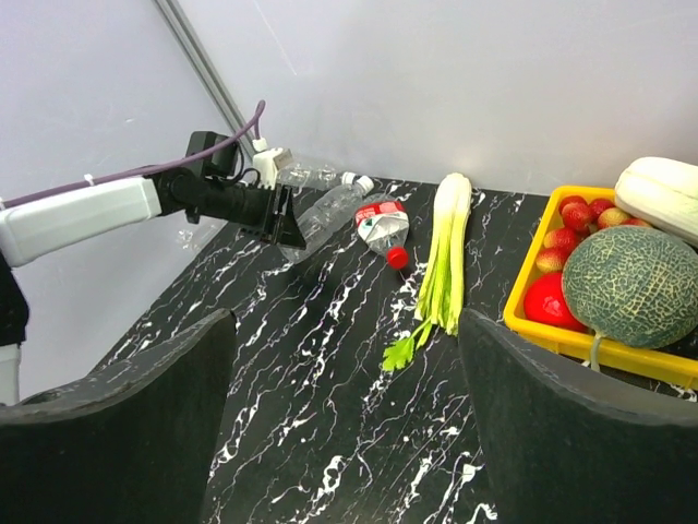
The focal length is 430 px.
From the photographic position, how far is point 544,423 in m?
0.08

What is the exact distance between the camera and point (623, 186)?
1.606 feet

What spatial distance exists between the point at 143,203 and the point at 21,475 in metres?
0.53

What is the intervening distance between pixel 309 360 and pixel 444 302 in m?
0.21

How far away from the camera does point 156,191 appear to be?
1.754ft

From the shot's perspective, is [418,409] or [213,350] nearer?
[213,350]

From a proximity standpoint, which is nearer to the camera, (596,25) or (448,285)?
(596,25)

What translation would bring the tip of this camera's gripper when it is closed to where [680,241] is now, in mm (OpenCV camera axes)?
(297, -42, 232)

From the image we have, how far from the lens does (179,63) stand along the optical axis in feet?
2.75

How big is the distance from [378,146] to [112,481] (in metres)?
0.79

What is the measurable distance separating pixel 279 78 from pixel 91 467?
83.4 centimetres

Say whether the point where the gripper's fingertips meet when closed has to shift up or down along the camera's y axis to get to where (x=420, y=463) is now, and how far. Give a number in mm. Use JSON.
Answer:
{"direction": "down", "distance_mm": 205}

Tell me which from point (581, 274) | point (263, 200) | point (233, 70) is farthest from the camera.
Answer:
point (233, 70)

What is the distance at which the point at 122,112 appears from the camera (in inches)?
30.69

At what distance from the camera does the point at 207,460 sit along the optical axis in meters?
0.12

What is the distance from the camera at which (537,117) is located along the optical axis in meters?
0.59

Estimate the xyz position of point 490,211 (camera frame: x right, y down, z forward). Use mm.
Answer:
(228, -92, 709)

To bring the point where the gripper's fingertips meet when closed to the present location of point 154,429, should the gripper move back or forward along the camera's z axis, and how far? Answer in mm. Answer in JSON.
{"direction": "back", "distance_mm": 62}

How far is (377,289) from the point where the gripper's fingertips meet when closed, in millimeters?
530

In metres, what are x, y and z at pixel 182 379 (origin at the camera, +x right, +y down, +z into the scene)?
(-0.041, 0.027, 0.102)

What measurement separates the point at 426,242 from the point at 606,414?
25.79 inches

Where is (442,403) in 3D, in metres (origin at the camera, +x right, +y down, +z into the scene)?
(0.109, 0.167, 0.522)

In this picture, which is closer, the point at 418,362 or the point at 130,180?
the point at 130,180

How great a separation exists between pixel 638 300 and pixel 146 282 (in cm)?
84.7

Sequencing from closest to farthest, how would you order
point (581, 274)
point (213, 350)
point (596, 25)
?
point (213, 350) < point (581, 274) < point (596, 25)

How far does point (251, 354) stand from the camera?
2.226 feet

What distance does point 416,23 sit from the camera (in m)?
0.58
